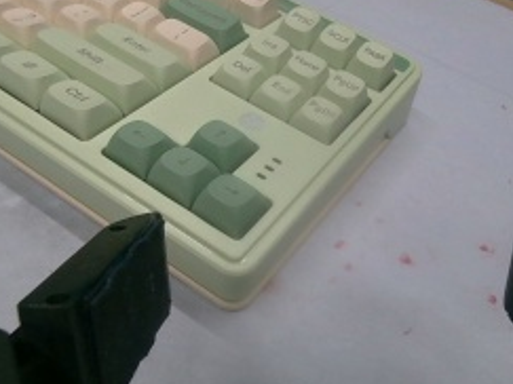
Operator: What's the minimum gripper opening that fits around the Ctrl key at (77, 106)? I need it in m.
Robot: 0.022
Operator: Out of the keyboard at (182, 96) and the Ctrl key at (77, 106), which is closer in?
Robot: Ctrl key
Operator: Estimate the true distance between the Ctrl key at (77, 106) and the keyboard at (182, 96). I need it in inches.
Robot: 1.5
